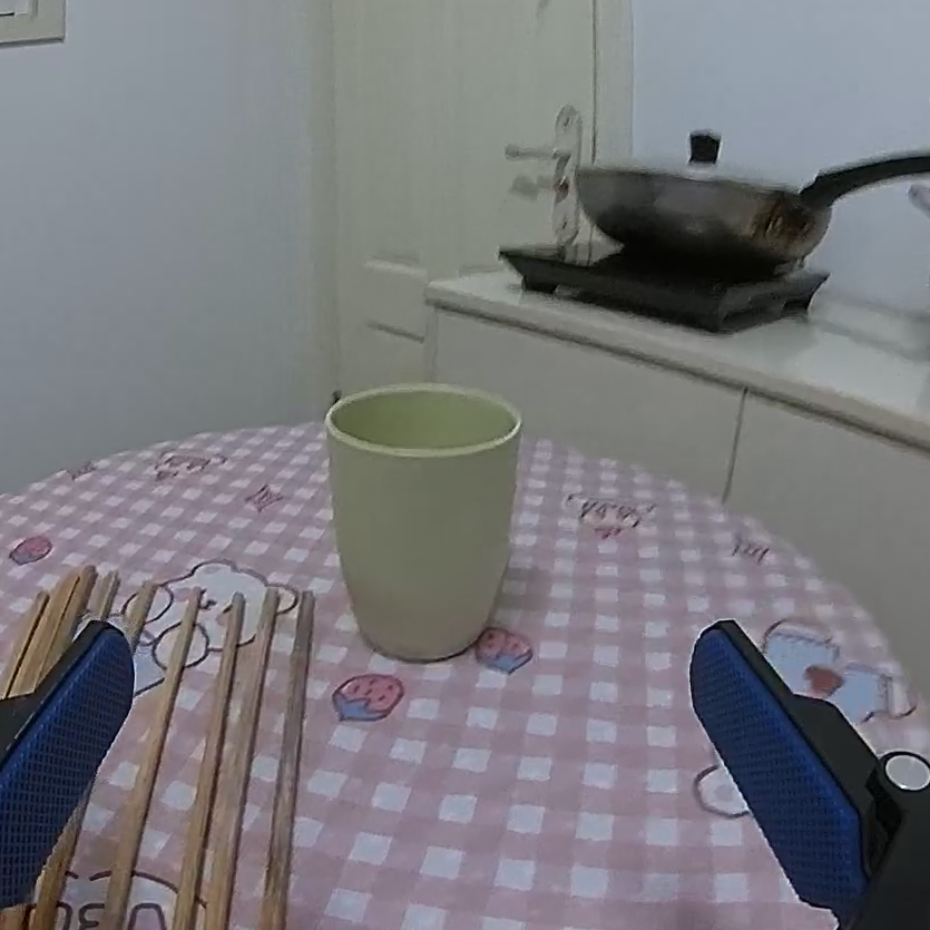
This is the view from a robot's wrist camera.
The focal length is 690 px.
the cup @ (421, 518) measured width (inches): 3
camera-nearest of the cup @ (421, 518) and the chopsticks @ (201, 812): chopsticks
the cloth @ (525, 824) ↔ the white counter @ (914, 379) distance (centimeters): 51
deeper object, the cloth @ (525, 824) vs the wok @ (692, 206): wok
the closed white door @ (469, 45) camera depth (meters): 1.22
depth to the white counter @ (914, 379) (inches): 19
